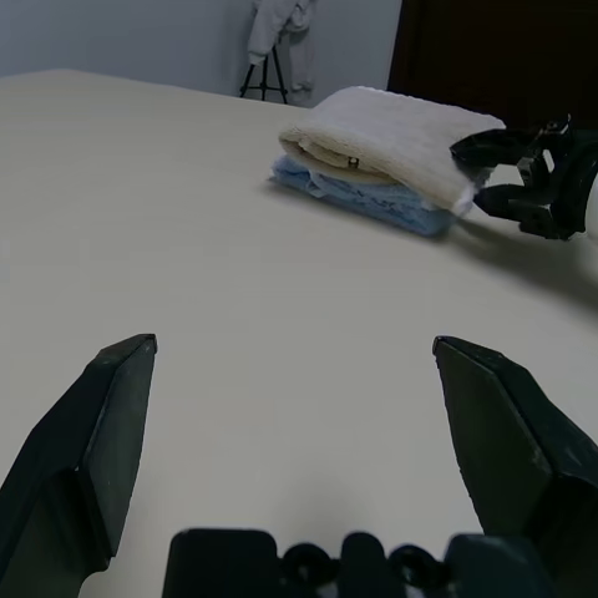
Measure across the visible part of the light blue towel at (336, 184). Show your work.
Actual size ≈ 17.5 cm
Endpoints: (275, 163), (450, 225)
Apparent size = √((450 - 275)² + (225 - 163)²) = 186 px
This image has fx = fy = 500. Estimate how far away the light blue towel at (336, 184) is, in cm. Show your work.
Distance = focal length · actual size / apparent size = 500 · 17.5 / 186 = 47.0 cm
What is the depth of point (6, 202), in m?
0.450
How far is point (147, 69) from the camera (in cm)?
154.6
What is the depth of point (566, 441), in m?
0.081
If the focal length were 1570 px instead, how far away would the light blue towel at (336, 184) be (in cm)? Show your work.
Distance = focal length · actual size / apparent size = 1570 · 17.5 / 186 = 147.7 cm
